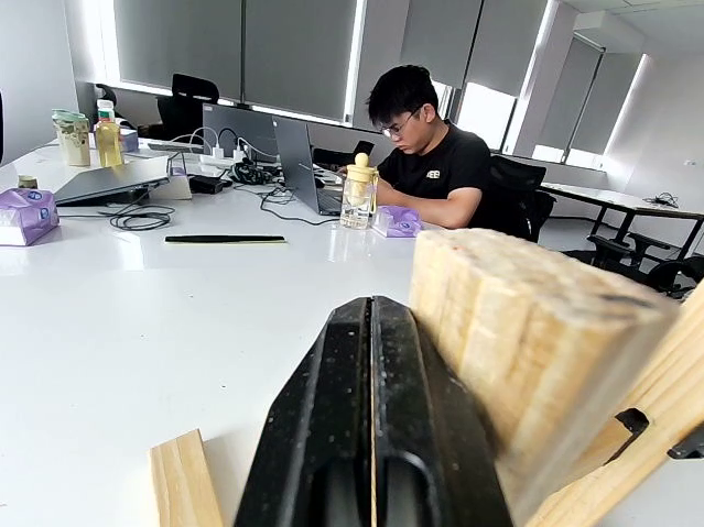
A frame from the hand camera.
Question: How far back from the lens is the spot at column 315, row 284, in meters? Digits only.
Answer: 0.552

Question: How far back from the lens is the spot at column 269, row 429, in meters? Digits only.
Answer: 0.056

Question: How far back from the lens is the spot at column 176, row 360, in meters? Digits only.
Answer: 0.343

